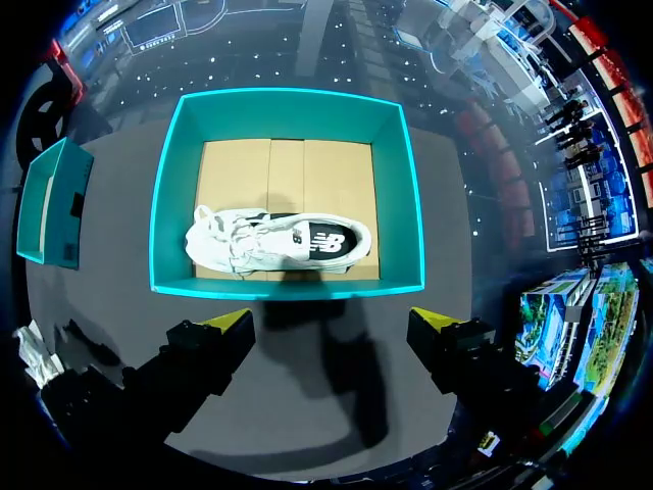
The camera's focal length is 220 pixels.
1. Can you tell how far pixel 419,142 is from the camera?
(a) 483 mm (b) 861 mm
(a) 483 mm
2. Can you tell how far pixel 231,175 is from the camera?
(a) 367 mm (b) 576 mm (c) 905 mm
(a) 367 mm
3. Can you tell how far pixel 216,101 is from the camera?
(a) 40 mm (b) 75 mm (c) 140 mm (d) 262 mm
(d) 262 mm
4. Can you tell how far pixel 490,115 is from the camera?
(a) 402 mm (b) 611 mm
(b) 611 mm
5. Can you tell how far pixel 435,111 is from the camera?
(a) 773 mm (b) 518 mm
(b) 518 mm
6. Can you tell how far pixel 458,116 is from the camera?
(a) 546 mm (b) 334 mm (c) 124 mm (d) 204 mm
(a) 546 mm
